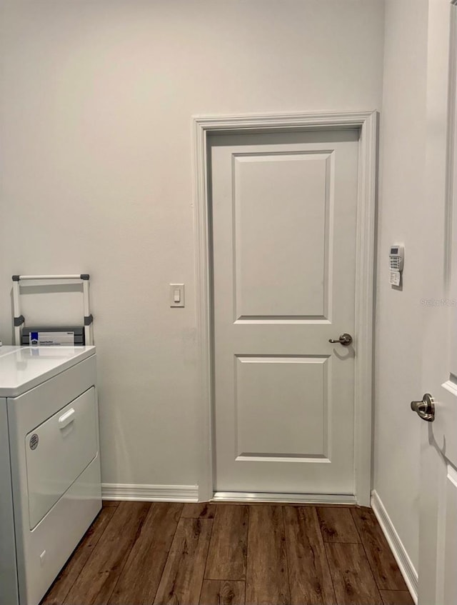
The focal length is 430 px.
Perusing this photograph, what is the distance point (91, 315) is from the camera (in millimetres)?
2348

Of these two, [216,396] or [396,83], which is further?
[216,396]

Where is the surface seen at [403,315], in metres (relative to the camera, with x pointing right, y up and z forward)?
(0.74, -0.05, 1.83)

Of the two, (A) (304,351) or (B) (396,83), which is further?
(A) (304,351)

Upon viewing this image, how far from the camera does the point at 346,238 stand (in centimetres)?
225

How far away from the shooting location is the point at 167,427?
2.37 m

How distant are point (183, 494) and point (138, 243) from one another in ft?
4.59

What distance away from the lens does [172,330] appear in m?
2.33

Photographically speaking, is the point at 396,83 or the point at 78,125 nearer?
the point at 396,83

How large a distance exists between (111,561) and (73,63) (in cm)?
242

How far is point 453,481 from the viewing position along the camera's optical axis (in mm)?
973

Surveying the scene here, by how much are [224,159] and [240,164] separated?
9 cm

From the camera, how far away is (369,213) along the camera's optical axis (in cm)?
215

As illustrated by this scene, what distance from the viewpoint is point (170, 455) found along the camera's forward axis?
2.38 meters

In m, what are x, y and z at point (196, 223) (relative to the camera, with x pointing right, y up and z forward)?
(-0.17, 0.41, 2.24)

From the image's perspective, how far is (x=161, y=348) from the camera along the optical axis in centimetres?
235

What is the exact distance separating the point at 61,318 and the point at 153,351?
545 mm

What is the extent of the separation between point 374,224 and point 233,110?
918mm

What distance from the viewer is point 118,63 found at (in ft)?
7.27

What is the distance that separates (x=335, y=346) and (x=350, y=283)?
1.13 feet

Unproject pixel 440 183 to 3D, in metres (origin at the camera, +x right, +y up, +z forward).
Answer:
(0.50, 0.28, 1.02)
